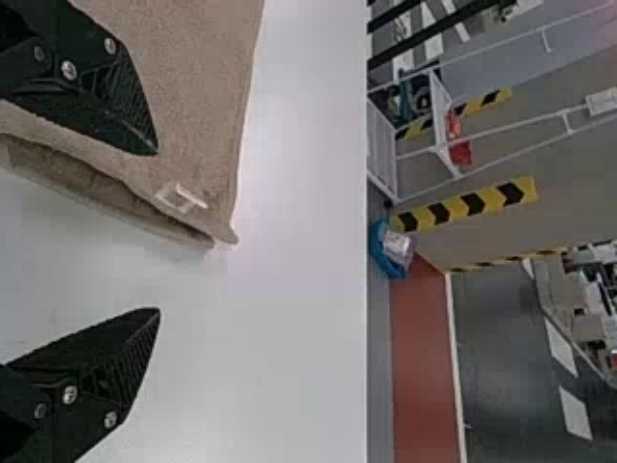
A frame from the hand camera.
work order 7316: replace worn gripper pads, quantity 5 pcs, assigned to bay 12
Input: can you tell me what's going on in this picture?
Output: a black two-fingered gripper is open over a white table next to a folded brown cloth, with a floor marked by yellow and black striped tape off to the side.
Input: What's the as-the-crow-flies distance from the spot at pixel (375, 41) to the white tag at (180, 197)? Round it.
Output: ~3.2 metres.
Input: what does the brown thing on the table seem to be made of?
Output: soft fabric, like terry cloth
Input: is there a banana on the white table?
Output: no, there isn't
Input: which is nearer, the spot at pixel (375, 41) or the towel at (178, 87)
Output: The towel at (178, 87).
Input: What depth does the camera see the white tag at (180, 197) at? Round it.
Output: ~0.3 metres.
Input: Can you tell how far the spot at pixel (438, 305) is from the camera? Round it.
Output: ~2.9 metres.
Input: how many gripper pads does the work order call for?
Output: 5 pcs
